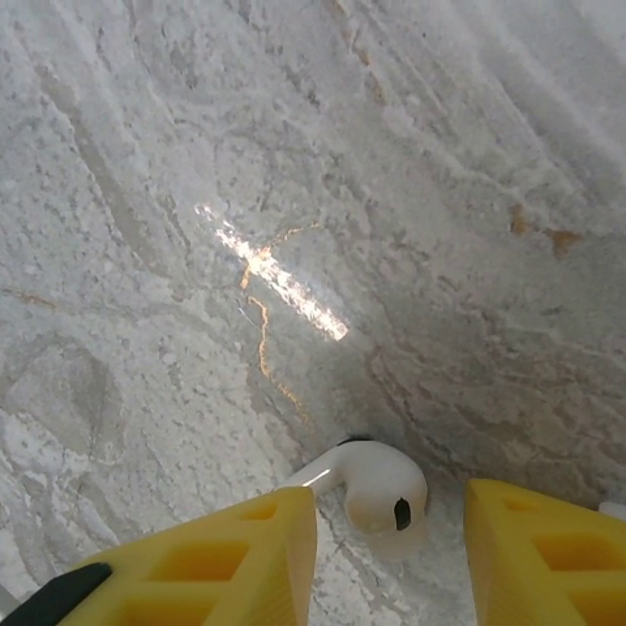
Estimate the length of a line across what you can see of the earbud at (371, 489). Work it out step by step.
True size ≈ 2.5 cm
Edges: (322, 454), (426, 528)
Size in the image = sqrt((426 - 322)^2 + (528 - 454)^2) = 128 px
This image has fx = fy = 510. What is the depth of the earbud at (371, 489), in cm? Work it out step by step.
Distance from the camera = focal length * true size / size in the image = 510 * 2.5 / 128 = 10.0 cm
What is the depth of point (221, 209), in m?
0.096
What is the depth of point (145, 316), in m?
0.107
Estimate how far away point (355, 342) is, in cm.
9.5
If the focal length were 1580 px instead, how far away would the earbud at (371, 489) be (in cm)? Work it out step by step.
Distance from the camera = focal length * true size / size in the image = 1580 * 2.5 / 128 = 30.9 cm
